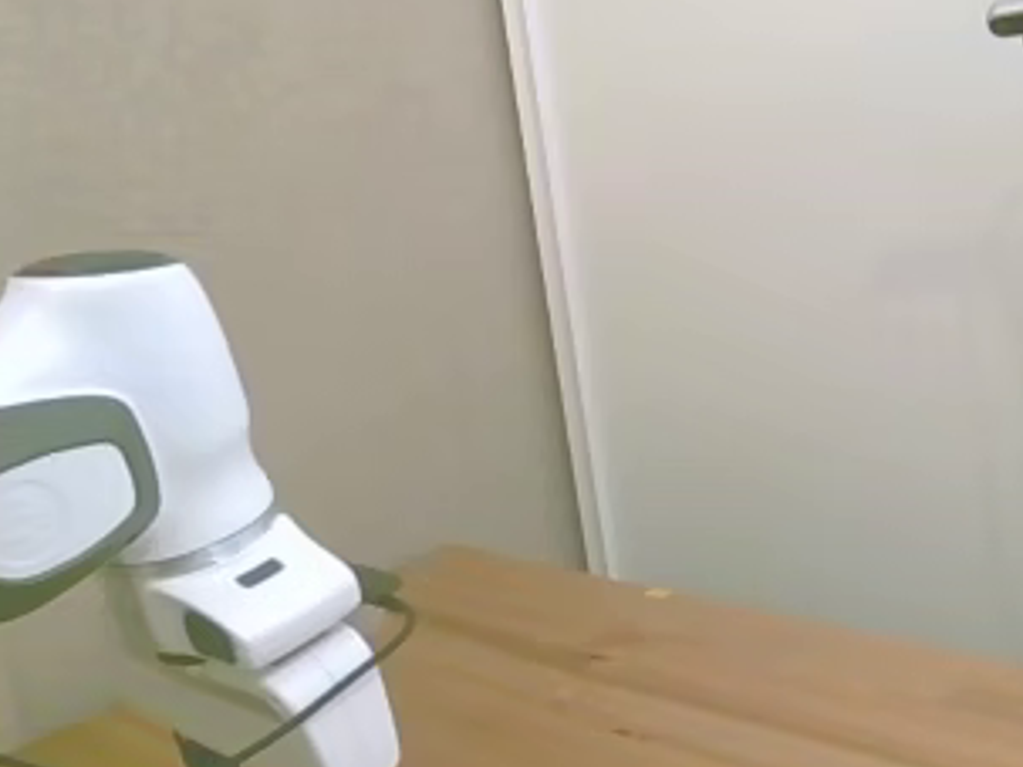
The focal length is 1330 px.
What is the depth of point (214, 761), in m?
0.702
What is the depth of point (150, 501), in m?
0.555
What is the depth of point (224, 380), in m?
0.596
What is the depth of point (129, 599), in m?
0.600
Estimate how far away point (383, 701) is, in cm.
60.6
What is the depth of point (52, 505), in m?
0.522
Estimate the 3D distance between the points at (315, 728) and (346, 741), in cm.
1.7
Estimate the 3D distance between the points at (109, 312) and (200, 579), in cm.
12.5
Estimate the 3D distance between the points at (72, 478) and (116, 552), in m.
0.041
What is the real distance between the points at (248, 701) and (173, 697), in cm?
7.5
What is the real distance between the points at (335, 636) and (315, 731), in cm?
4.3
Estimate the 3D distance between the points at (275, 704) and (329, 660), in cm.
4.1
